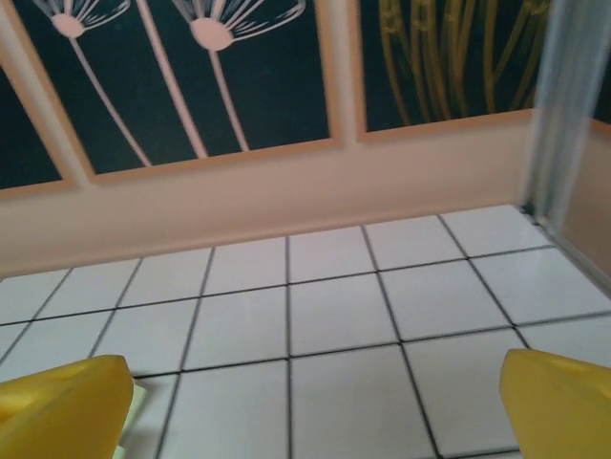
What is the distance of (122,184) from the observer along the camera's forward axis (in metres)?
0.49

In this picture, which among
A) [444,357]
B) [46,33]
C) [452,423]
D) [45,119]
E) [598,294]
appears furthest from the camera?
[45,119]

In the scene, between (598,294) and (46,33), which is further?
(46,33)

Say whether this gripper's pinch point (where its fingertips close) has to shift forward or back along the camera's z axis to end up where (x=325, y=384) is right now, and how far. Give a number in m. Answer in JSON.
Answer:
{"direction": "forward", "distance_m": 0.216}

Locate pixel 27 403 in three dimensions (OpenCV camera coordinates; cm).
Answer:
(-5.1, 3.1, 6.9)

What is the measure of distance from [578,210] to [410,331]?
11.12 inches

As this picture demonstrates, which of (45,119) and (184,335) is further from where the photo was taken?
(45,119)

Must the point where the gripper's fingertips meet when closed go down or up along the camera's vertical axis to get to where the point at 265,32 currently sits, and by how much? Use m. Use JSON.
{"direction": "up", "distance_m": 0.251}

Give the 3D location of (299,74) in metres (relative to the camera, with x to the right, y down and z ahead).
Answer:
(-0.007, -0.182, 0.430)

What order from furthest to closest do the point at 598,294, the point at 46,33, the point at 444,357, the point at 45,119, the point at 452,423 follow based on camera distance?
the point at 45,119 → the point at 46,33 → the point at 598,294 → the point at 444,357 → the point at 452,423

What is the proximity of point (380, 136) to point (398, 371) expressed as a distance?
0.935 feet

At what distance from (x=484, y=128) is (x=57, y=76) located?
20.02 inches

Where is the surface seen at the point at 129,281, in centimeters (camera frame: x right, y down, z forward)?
(-22.0, 6.0, 47.0)

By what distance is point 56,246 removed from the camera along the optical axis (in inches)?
21.09

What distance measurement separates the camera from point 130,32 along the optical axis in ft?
1.31

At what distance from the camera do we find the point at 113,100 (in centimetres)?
43.7

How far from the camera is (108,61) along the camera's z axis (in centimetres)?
41.5

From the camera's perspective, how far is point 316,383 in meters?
0.31

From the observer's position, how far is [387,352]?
327 millimetres

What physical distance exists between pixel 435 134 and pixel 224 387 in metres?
0.38

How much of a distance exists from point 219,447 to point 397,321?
18.5 centimetres

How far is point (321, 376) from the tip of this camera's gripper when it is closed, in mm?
240

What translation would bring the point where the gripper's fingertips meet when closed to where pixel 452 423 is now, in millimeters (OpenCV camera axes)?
(104, 101, 175)

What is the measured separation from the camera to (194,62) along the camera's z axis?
0.42 m

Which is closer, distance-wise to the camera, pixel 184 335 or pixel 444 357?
pixel 444 357

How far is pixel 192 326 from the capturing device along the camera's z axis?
38.8 centimetres

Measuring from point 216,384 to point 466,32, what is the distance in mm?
443
